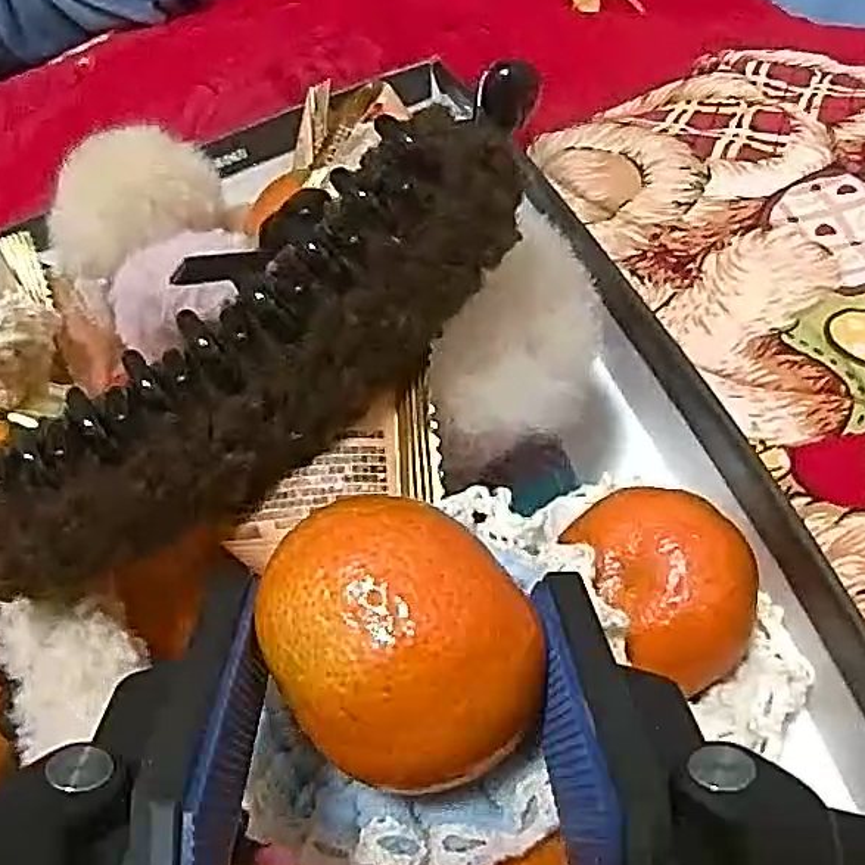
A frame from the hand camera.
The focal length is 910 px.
the depth move for the tray @ (706, 397) to reach the tangerine, relative to the camera, is closer
Vertical direction in the photo, the tangerine to the tray @ (706, 397): up.
The tangerine lies, in relation to the tray @ (706, 397), on the left side of it in the image.
